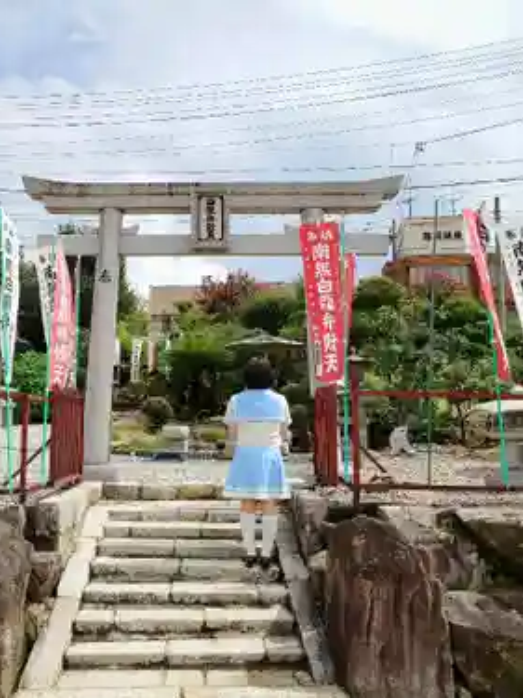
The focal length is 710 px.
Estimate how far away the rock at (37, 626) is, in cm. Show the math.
Edges: (31, 603), (30, 646)
Physical span: about 33.8 cm
Apparent span = sqrt((31 - 30)^2 + (646 - 603)^2) = 43 px
Depth = focal length * physical span / apparent span = 710 * 33.8 / 43 = 558.1 cm
